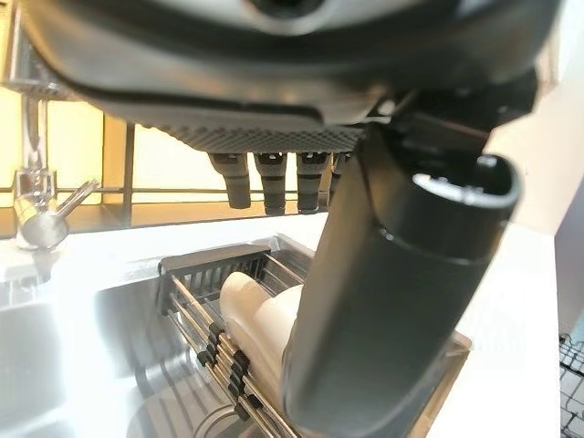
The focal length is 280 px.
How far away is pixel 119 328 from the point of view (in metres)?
0.417

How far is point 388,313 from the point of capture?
0.064m

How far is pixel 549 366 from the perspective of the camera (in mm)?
374

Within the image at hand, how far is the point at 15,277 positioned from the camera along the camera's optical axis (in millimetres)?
310

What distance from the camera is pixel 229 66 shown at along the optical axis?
4.7cm

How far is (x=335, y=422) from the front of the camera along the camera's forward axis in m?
0.092

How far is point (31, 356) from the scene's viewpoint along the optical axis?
34.9 centimetres

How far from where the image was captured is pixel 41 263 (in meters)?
0.332

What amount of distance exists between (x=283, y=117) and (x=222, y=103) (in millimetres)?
12

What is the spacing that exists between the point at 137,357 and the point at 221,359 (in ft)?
0.632

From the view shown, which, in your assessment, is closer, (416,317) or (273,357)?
(416,317)

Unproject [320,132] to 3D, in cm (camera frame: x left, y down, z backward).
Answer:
(-0.4, -2.4, -6.7)

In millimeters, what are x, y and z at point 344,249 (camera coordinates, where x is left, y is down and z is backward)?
(-10, 4, -64)

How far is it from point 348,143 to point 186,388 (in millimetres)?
503

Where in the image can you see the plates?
(260, 316)

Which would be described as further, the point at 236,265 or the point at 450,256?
the point at 236,265

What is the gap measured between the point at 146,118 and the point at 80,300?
41.7 cm

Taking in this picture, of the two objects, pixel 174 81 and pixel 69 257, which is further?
pixel 69 257
